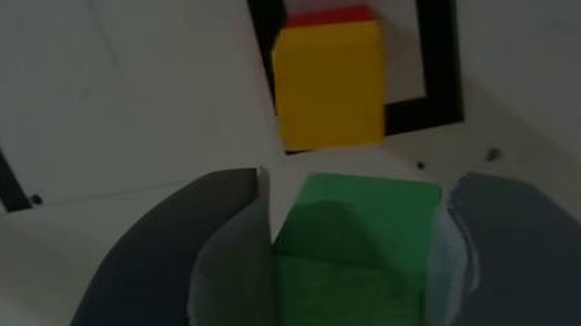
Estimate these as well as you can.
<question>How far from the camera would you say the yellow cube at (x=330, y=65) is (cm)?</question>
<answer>about 20.4 cm</answer>
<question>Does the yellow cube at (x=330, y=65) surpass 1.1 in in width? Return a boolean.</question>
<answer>true</answer>
